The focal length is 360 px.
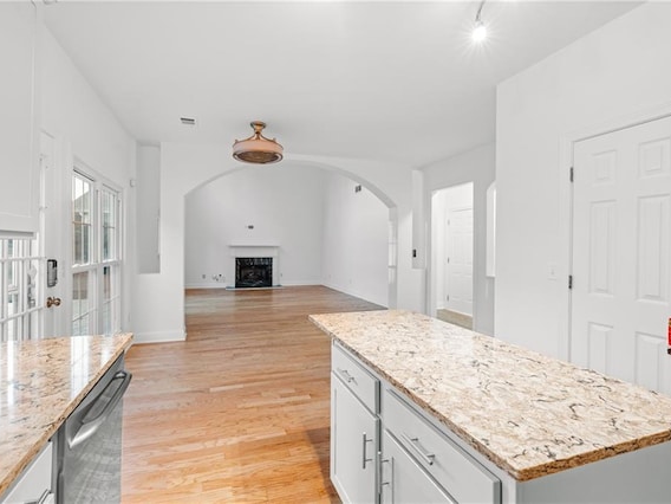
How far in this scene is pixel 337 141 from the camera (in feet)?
14.7

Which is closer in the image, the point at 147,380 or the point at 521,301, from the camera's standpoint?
the point at 521,301

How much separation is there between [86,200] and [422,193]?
4726 mm

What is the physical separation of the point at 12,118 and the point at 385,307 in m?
6.82

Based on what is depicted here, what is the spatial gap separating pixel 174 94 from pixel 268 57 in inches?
42.4

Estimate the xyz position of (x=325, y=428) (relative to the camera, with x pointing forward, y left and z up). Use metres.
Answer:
(2.48, 0.07, -1.23)

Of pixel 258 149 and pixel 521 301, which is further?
pixel 258 149

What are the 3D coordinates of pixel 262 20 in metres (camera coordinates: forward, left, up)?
(2.02, 0.42, 1.32)

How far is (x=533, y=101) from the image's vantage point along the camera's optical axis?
257 cm

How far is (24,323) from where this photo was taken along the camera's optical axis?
2010mm

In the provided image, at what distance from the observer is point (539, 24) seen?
82.7 inches

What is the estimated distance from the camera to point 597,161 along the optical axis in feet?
7.18

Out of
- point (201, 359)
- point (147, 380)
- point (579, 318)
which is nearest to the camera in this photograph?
point (579, 318)

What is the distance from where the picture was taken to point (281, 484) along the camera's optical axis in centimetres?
191

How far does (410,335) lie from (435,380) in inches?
21.0

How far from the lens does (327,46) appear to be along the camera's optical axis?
7.52 ft

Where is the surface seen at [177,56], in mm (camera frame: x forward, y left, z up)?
(2370, 1075, 1329)

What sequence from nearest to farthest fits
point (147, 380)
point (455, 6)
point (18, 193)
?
point (18, 193)
point (455, 6)
point (147, 380)

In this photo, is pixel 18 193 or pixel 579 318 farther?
pixel 579 318

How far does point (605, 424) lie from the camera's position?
0.87 metres

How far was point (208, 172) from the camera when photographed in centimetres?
459

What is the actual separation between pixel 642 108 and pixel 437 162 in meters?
3.68

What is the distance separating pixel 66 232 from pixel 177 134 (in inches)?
80.6
